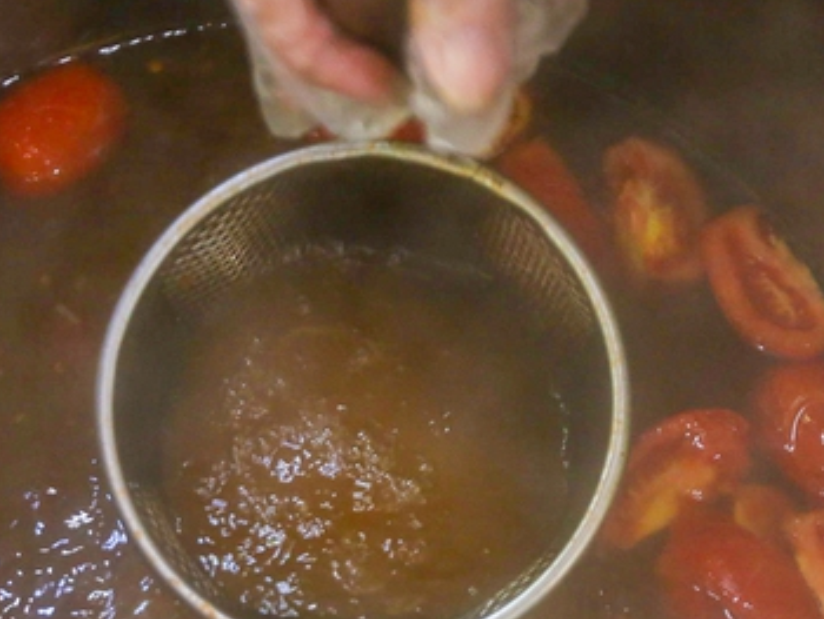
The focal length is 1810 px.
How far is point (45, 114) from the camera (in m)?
0.59
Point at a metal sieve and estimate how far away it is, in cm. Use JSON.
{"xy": [370, 222], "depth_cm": 56.5}
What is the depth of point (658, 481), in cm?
53.6
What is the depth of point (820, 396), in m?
0.54
